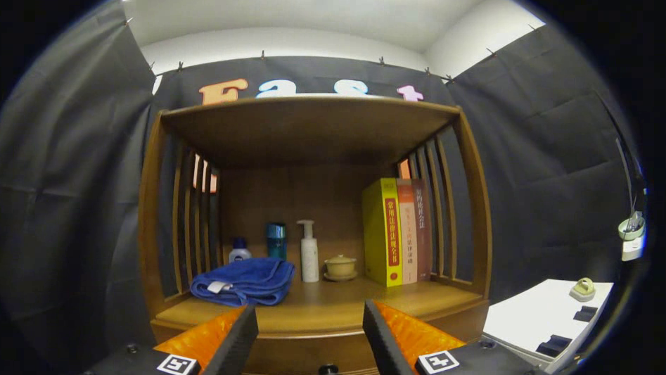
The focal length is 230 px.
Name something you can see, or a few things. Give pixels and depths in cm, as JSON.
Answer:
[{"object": "wooden cabinet", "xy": [333, 207], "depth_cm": 70.7}, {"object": "worktop", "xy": [347, 302], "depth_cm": 38.4}, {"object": "drawer", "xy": [291, 362], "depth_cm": 22.5}]

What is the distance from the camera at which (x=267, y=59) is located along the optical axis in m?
1.37

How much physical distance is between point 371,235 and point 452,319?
0.36 m

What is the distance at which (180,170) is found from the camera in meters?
0.42

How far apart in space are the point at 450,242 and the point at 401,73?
1627 mm

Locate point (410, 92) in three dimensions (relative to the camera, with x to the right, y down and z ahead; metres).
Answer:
(0.560, -0.791, 1.453)

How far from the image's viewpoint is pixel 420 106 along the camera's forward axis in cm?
39.2

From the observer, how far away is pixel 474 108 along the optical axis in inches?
57.30

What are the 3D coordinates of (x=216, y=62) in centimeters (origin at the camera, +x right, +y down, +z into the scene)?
(-80.8, -110.9, 130.7)

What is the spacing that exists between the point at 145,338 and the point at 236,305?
927 millimetres

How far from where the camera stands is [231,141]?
48.8cm

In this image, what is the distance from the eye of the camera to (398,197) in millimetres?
544

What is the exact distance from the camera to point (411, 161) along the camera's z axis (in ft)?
2.16

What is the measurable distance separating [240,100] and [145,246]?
1.042 feet

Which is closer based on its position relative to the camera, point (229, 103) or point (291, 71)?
point (229, 103)

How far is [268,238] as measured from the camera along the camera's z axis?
1.976 ft

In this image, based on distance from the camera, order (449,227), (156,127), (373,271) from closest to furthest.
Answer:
1. (156,127)
2. (449,227)
3. (373,271)

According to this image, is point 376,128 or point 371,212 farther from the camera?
point 371,212
